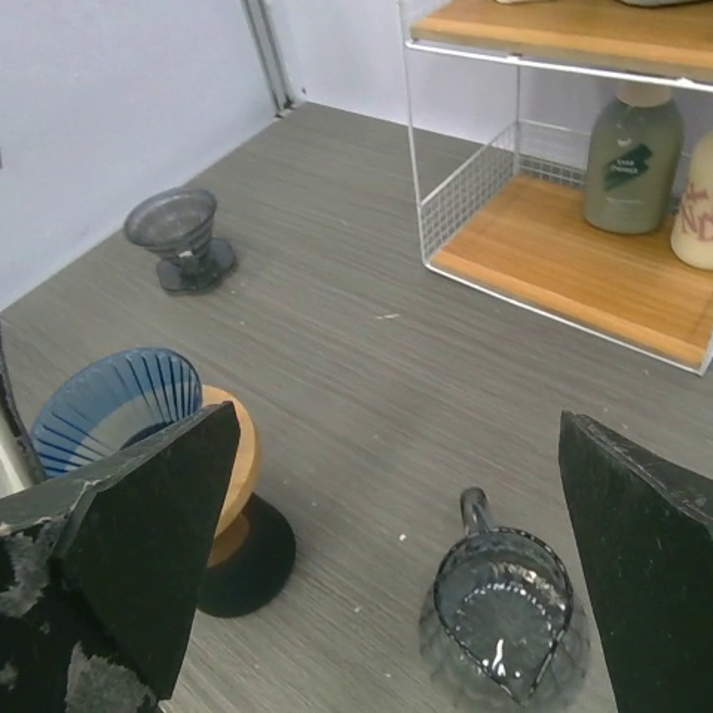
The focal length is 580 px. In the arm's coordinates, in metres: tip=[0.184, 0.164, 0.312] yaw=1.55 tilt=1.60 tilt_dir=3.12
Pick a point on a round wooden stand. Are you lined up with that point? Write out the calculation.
Round wooden stand: at (251, 557)
Spot straight below the gripper: (462, 664)
Error right in the image ≈ -0.146 m
Error up in the image ≈ 0.078 m
Image right, in the arm's axes = (cos(yaw), sin(yaw)) = (cos(1.55), sin(1.55)) = (0.021, 1.000)
Image up, in the arm's axes = (-sin(yaw), cos(yaw)) = (-1.000, 0.021)
Move = error right × image right + error up × image up = -0.146 × (0.021, 1.000) + 0.078 × (-1.000, 0.021) = (-0.081, -0.144) m
Target = tip + move = (0.184, 0.164) + (-0.081, -0.144) = (0.103, 0.020) m
Distance to move = √((-0.081)² + (-0.144)²) = 0.165 m
Lined up (within 0.02 m)? 0.165 ≥ 0.02, so no
